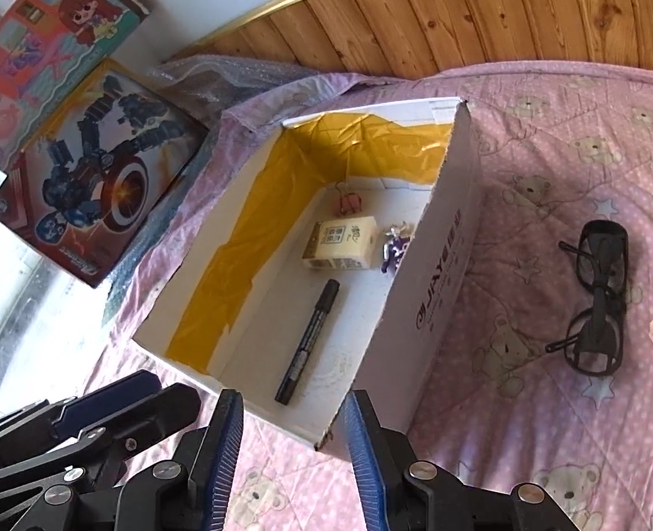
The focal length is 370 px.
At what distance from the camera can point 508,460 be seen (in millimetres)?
214

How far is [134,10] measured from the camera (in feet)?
2.022

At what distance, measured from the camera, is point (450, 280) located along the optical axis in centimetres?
28.3

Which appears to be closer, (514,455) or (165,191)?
(514,455)

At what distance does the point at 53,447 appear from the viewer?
12.4 cm

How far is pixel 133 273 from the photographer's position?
0.610 meters

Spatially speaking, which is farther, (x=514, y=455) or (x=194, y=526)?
(x=514, y=455)

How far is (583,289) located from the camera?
0.859ft

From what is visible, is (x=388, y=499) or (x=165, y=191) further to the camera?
(x=165, y=191)

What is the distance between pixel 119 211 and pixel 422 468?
0.782 m

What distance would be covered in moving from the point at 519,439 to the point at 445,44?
0.589 m

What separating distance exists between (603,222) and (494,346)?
0.160m

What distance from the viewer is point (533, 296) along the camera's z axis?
282mm

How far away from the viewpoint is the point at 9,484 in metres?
0.069

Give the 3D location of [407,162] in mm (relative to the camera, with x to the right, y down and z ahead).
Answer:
(91, -115, 394)

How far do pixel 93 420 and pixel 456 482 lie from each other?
15.7 centimetres

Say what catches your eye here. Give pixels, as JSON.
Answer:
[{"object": "black-framed glasses", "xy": [599, 305]}]

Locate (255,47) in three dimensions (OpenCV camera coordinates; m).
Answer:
(-0.140, -0.474, 0.688)
